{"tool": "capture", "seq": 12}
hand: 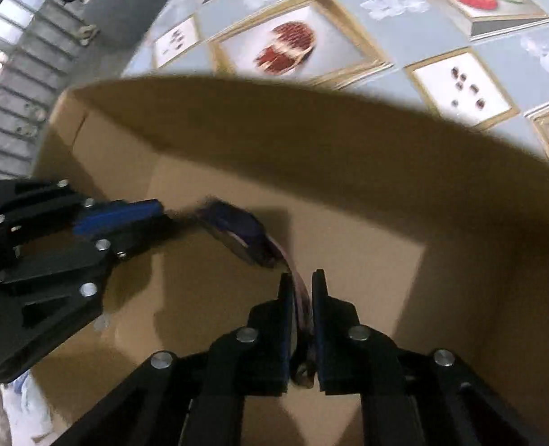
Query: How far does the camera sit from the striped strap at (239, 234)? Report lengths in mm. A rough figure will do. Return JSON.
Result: {"answer_mm": 136}
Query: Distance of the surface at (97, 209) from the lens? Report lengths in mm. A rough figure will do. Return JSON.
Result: {"answer_mm": 137}
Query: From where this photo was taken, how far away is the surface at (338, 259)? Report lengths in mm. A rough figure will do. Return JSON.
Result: {"answer_mm": 173}
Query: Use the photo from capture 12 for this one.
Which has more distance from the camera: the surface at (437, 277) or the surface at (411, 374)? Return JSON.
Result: {"answer": "surface at (437, 277)"}
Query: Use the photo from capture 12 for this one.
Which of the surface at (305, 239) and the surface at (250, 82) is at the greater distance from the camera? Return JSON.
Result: {"answer": "surface at (305, 239)"}
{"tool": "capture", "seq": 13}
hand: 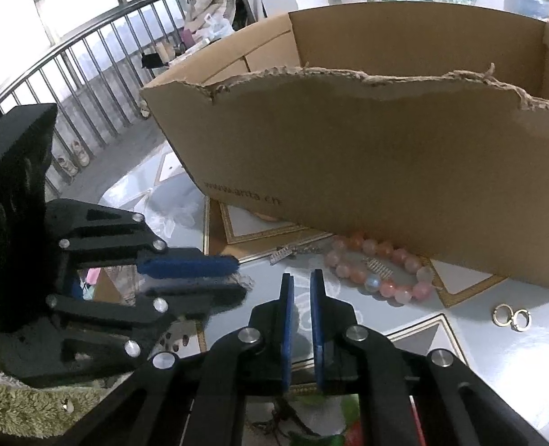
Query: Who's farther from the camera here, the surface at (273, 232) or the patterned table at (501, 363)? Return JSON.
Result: {"answer": "surface at (273, 232)"}
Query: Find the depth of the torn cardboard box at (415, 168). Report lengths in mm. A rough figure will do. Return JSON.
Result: {"answer_mm": 101}
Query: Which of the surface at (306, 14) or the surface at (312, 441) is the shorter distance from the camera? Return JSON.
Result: {"answer": "surface at (312, 441)"}
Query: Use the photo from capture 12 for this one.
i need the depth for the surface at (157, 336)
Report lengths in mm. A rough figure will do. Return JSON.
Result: {"answer_mm": 222}
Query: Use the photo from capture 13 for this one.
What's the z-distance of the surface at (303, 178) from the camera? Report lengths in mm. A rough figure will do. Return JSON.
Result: {"answer_mm": 148}
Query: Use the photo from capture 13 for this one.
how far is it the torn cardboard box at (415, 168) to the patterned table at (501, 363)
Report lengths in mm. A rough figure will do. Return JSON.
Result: {"answer_mm": 110}
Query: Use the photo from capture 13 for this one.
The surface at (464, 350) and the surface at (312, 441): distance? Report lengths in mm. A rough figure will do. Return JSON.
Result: {"answer_mm": 89}
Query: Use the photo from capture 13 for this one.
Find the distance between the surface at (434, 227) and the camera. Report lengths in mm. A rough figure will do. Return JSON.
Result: {"answer_mm": 121}
